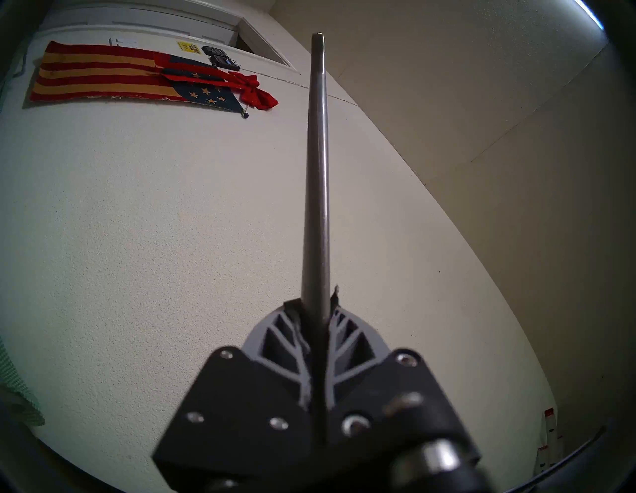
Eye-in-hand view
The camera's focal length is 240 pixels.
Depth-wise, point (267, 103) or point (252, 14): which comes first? point (267, 103)
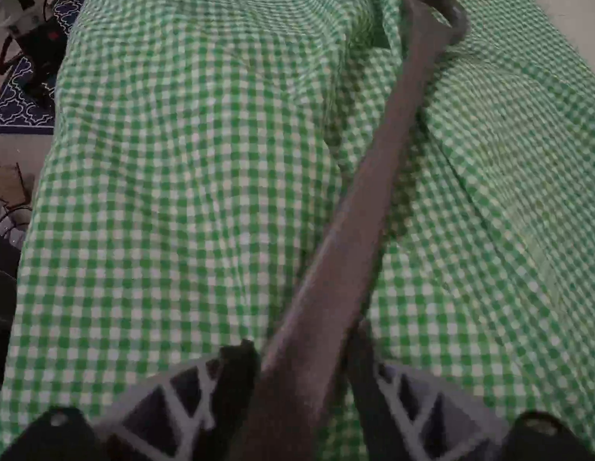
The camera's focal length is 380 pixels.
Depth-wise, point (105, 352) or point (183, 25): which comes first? point (105, 352)
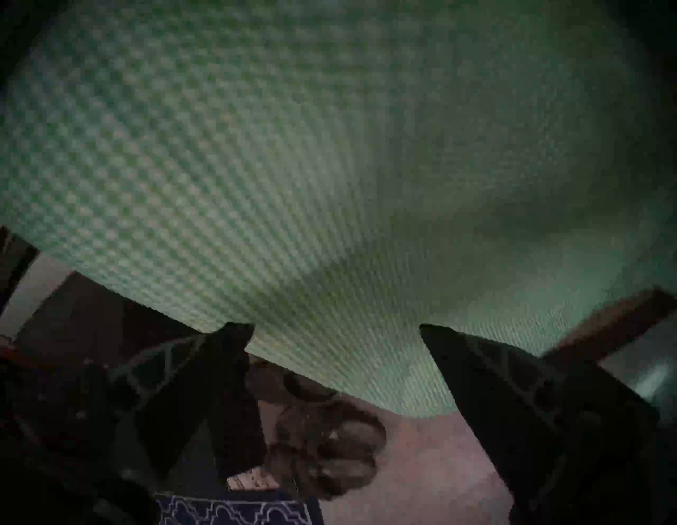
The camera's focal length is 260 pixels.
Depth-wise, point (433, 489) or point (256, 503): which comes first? point (433, 489)
